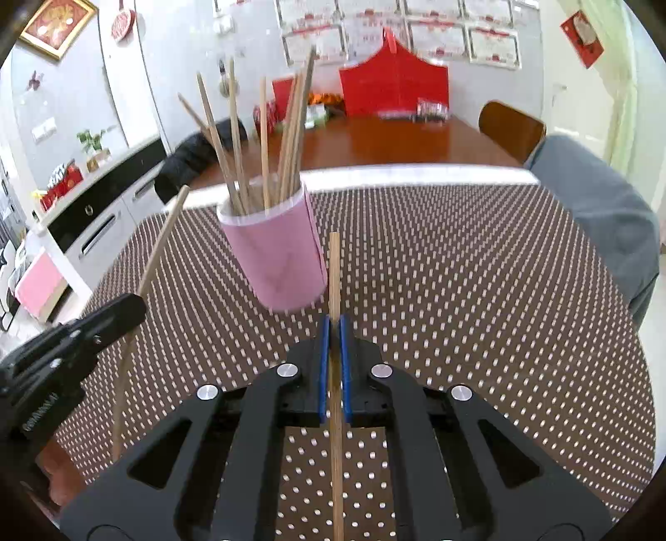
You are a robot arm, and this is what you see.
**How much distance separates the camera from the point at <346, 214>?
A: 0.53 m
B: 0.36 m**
B

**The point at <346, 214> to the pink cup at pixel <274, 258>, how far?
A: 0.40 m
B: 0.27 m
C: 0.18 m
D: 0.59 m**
C

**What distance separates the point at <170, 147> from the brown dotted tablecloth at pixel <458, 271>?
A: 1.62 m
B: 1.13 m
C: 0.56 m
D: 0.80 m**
A

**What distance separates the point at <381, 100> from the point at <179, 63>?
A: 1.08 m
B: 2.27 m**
A

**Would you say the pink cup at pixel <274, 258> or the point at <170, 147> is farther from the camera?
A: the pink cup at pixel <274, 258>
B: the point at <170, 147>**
B

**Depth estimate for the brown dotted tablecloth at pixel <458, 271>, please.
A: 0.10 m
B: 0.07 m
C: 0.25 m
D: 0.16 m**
C

